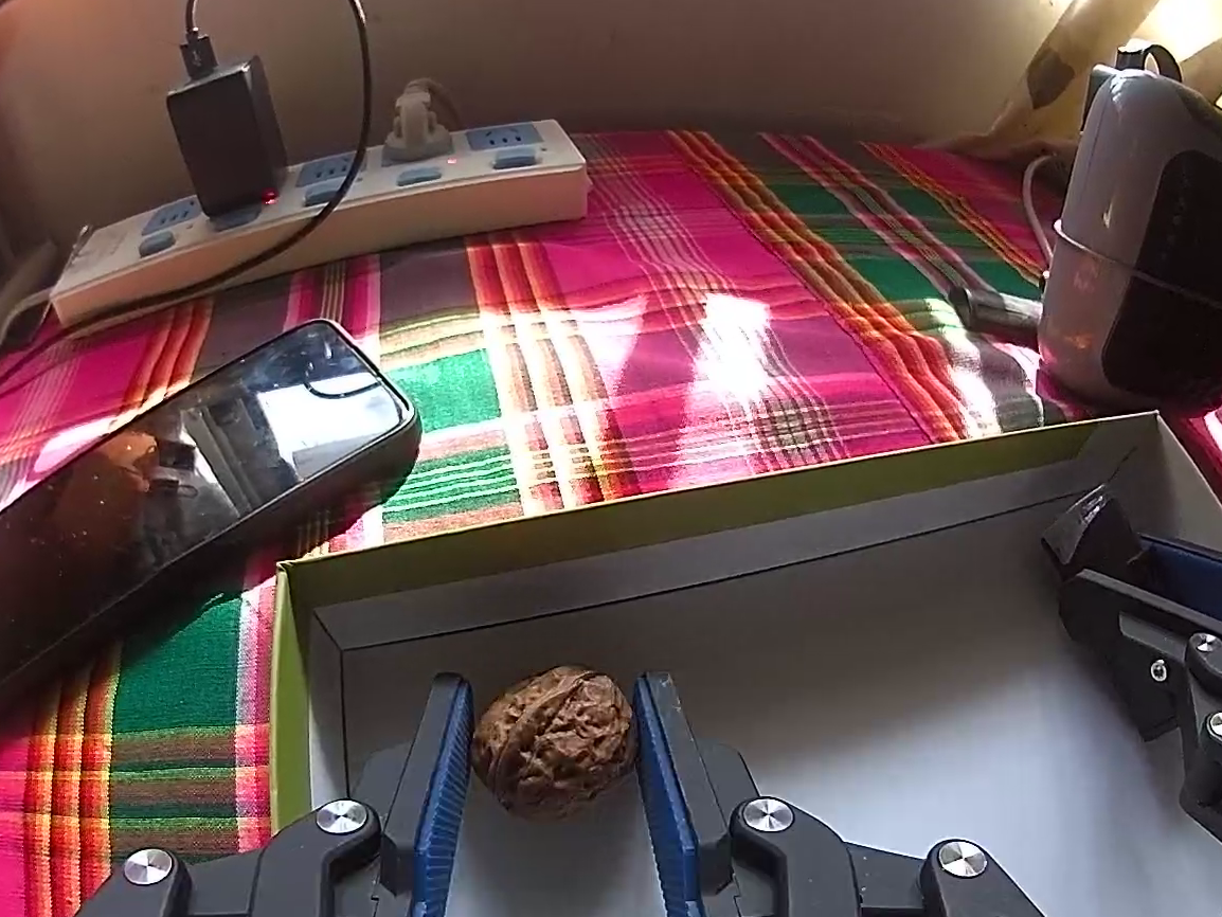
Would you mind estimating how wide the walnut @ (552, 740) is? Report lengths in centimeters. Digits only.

2.9

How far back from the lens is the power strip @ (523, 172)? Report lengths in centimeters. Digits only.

24.2

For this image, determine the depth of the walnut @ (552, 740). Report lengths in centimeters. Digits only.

10.4

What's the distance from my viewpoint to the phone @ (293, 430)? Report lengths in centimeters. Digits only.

17.2

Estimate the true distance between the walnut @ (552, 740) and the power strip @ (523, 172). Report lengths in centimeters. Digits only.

22.8

